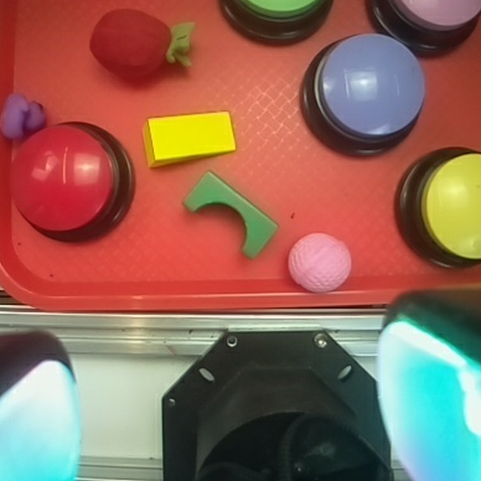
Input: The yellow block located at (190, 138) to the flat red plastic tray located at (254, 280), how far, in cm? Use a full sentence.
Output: As the crow flies, the yellow block located at (190, 138) to the flat red plastic tray located at (254, 280) is 11.1 cm.
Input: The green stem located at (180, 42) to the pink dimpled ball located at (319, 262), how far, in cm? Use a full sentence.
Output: As the crow flies, the green stem located at (180, 42) to the pink dimpled ball located at (319, 262) is 17.9 cm.
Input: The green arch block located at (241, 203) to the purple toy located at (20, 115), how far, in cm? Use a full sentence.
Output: As the crow flies, the green arch block located at (241, 203) to the purple toy located at (20, 115) is 16.7 cm.
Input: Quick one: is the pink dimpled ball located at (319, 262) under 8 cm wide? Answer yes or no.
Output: yes
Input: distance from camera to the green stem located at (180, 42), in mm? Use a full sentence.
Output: The green stem located at (180, 42) sits 281 mm from the camera.
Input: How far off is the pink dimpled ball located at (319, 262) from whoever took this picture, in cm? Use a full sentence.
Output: Looking through the camera, the pink dimpled ball located at (319, 262) is about 27.7 cm away.
